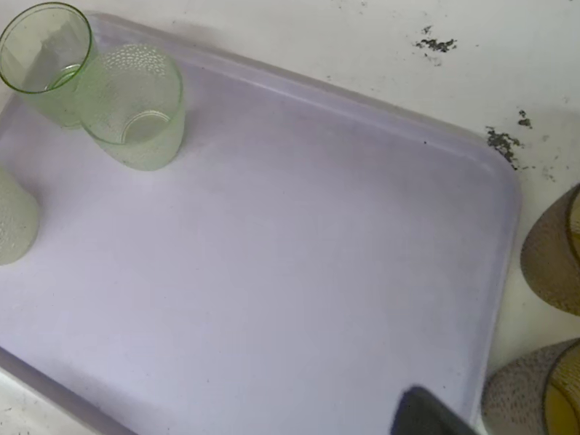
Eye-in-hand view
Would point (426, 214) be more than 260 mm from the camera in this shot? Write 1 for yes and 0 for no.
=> 1
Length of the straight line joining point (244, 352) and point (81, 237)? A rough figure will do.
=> 141 mm
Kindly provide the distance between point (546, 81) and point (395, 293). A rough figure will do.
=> 190 mm
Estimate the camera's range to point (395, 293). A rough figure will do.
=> 366 mm
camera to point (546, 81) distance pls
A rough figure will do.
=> 416 mm
